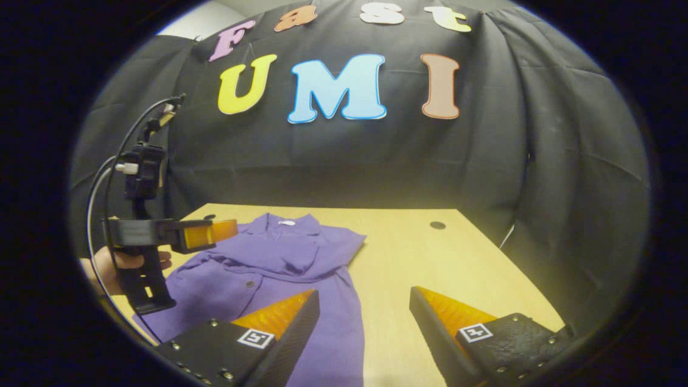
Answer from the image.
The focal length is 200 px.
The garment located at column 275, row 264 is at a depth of 13 in.
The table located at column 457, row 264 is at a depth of 13 in.
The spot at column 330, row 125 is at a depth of 25 in.
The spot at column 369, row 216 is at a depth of 25 in.
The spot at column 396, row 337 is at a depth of 8 in.
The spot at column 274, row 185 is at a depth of 29 in.
